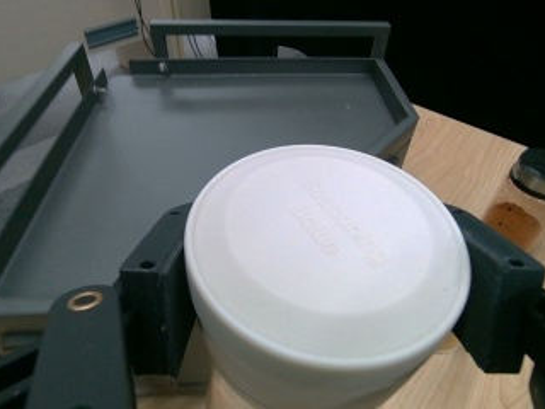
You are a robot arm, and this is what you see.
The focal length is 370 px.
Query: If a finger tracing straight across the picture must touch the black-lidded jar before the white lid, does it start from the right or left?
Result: right
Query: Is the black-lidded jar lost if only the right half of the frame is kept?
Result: no
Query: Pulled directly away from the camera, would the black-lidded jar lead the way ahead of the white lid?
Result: yes
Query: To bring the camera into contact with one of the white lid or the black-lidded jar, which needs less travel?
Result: the white lid
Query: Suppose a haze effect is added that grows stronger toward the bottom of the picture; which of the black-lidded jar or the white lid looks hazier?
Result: the white lid
